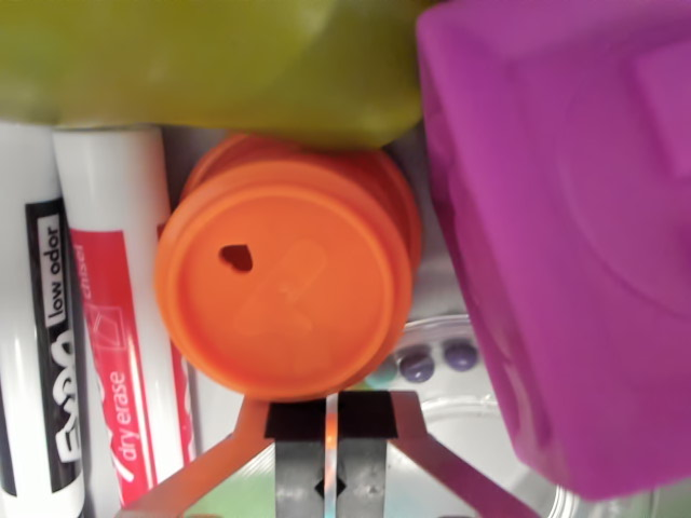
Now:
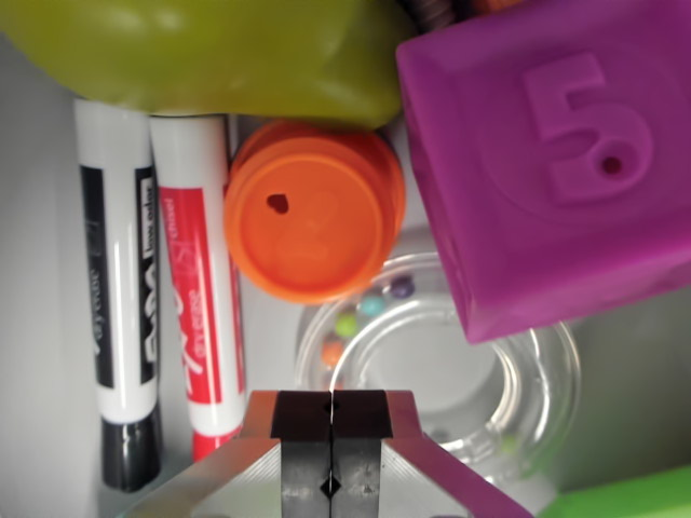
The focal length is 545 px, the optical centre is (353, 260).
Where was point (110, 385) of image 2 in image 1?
[14, 493]
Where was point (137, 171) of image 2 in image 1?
[31, 206]
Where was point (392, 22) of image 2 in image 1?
out of view
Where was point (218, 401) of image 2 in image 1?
out of view
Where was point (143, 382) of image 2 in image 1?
[56, 489]
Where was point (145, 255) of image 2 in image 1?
[48, 322]
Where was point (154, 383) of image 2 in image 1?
[74, 491]
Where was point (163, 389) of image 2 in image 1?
[89, 492]
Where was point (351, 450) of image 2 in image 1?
moved
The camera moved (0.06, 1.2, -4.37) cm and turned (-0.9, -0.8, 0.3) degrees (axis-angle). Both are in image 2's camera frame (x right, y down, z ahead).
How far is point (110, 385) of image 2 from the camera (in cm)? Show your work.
In image 1: (14, 493)
Lens distortion: small
With the camera's turn undone = (14, 493) rotated by (0.9, 0.8, -0.3) degrees = (28, 483)
Shift in y = 483 - 385 = 98 px
Pixels from centre = 483 - 260 = 223 px
Depth = (focal length · move down - pixels from centre · move ahead) / shift = (545 · 1.2 - 223 · (-4.37)) / 98 = (654 - (-974.51)) / 98 = 1628.51 / 98 = 16.6 cm
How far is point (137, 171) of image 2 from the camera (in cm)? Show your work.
In image 1: (31, 206)
Lens distortion: small
With the camera's turn undone = (31, 206) rotated by (0.9, 0.8, -0.3) degrees = (40, 199)
Shift in x = 40 - 137 = -97 px
Pixels from centre = 40 - 353 = -313 px
Depth = (focal length · move right - pixels from centre · move ahead) / shift = (545 · 0.06 - (-313) · (-4.37)) / (-97) = (32.7 - 1367.81) / (-97) = -1335.11 / (-97) = 13.8 cm
